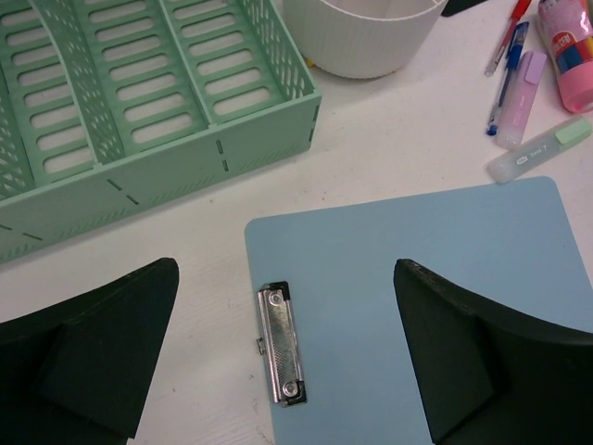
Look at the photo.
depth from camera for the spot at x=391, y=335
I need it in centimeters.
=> 30.9
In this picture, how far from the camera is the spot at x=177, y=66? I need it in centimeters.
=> 35.3
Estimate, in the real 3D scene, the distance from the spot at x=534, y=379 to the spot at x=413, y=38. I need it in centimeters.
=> 31.5
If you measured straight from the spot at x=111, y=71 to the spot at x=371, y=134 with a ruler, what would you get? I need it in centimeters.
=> 26.0
